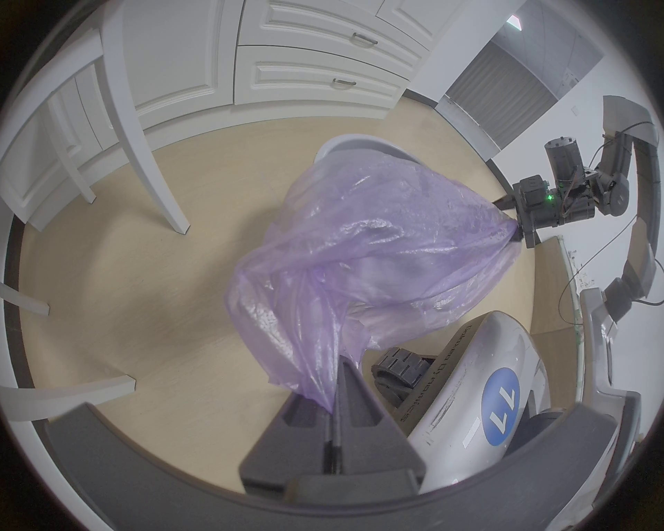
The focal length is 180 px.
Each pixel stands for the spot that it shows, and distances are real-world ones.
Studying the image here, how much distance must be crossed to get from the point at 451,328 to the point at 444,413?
1.406ft

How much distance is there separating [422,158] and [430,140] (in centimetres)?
38.7

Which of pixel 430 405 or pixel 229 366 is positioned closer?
pixel 430 405

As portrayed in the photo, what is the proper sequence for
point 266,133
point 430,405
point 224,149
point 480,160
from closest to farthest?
1. point 430,405
2. point 224,149
3. point 266,133
4. point 480,160

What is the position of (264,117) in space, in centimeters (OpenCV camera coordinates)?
(-23.4, -51.4, 48.3)

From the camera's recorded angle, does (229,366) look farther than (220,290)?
No

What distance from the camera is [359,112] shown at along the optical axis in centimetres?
67.3

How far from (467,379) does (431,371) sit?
0.177ft

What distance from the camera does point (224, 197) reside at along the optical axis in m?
0.367

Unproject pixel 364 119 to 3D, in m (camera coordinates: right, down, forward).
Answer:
(0.158, -0.720, 0.720)

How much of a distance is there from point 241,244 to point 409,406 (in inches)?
15.34

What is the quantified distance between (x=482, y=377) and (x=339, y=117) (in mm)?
945

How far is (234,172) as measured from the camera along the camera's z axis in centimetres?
39.7

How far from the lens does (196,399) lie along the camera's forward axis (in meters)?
0.218

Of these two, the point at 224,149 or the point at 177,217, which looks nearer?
the point at 177,217

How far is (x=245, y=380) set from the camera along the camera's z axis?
261 millimetres

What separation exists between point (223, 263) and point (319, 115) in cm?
69.5

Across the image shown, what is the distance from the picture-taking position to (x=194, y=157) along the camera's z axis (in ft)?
1.219

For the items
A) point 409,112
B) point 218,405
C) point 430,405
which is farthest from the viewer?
point 409,112

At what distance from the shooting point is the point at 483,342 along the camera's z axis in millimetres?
174

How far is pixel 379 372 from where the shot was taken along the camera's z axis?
29.4cm

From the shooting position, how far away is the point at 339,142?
18.9cm

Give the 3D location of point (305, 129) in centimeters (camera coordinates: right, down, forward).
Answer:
(-9.4, -49.3, 54.6)
